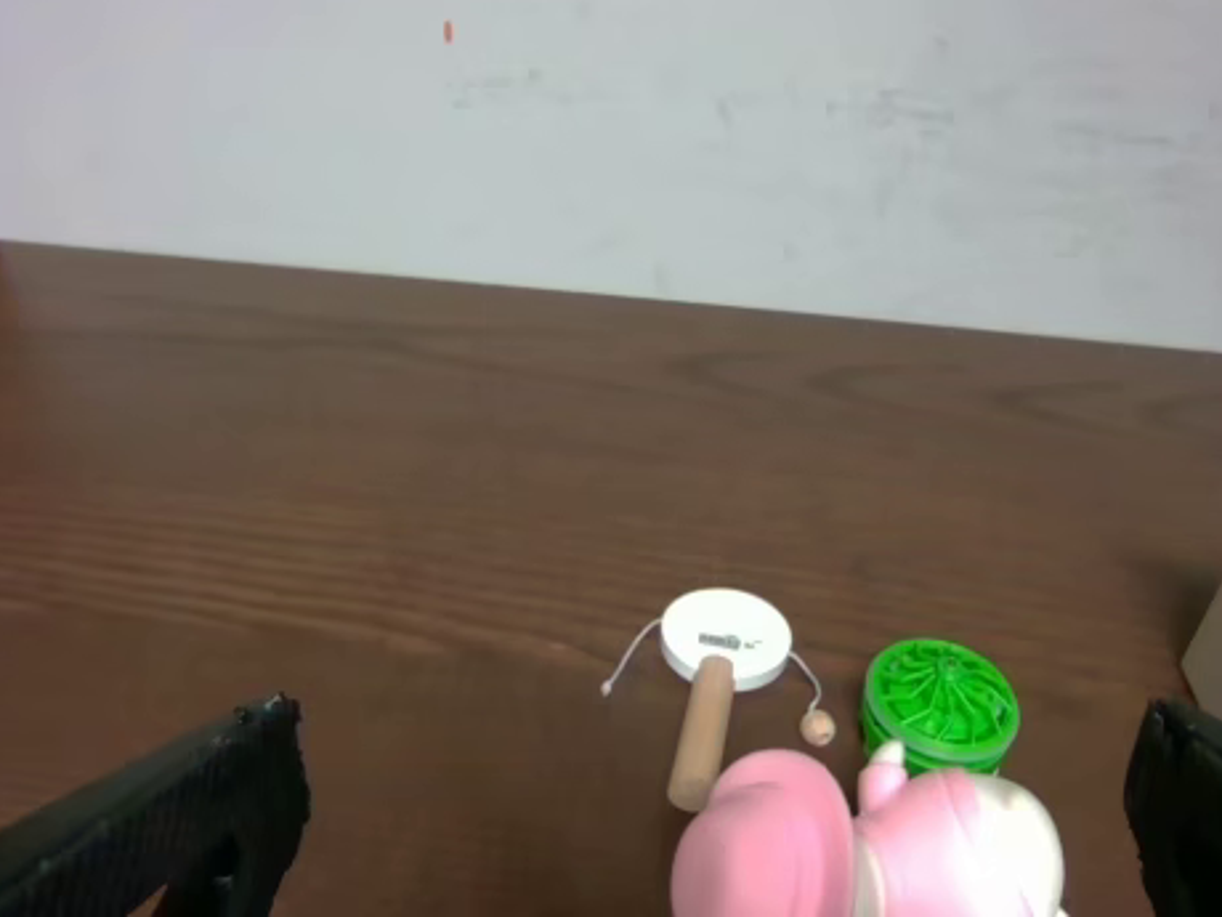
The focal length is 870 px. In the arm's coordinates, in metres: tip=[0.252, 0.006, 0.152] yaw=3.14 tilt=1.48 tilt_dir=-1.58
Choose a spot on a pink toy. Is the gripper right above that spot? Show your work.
Pink toy: at (944, 851)
Going straight down, the gripper lands: below the picture
Offset right in the picture ~ 0.074 m
Offset up in the picture ~ 0.072 m
Picture right, in the arm's axes = (cos(yaw), sin(yaw)) = (cos(3.14), sin(3.14)) = (-1.000, 0.002)
Picture up, in the arm's axes = (-sin(yaw), cos(yaw)) = (-0.002, -1.000)
Move = offset right * picture right + offset up * picture up = 0.074 * (-1.000, 0.002) + 0.072 * (-0.002, -1.000) = (-0.074, -0.072) m
Goal = tip + move = (0.252, 0.006) + (-0.074, -0.072) = (0.178, -0.066) m
Length of the move = sqrt((-0.074)**2 + (-0.072)**2) = 0.103 m
Lined up (within 0.02 m)? 0.103 >= 0.02, so no
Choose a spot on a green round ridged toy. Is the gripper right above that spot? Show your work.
Green round ridged toy: at (939, 695)
Going straight down, the gripper lands: below the picture
Offset right in the picture ~ 0.092 m
Offset up in the picture ~ 0.140 m
Picture right, in the arm's axes = (cos(yaw), sin(yaw)) = (cos(3.14), sin(3.14)) = (-1.000, 0.002)
Picture up, in the arm's axes = (-sin(yaw), cos(yaw)) = (-0.002, -1.000)
Move = offset right * picture right + offset up * picture up = 0.092 * (-1.000, 0.002) + 0.140 * (-0.002, -1.000) = (-0.092, -0.140) m
Goal = tip + move = (0.252, 0.006) + (-0.092, -0.140) = (0.160, -0.134) m
Length of the move = sqrt((-0.092)**2 + (-0.140)**2) = 0.168 m
Lined up (within 0.02 m)? 0.168 >= 0.02, so no
